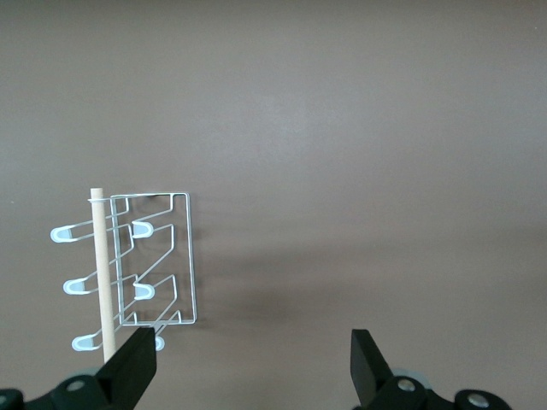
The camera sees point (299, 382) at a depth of 58.9cm.
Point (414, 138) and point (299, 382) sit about 46.8cm from each other.
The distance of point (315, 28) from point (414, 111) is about 21.0cm.
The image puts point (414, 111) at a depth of 54.3cm.
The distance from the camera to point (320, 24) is 53.3cm.
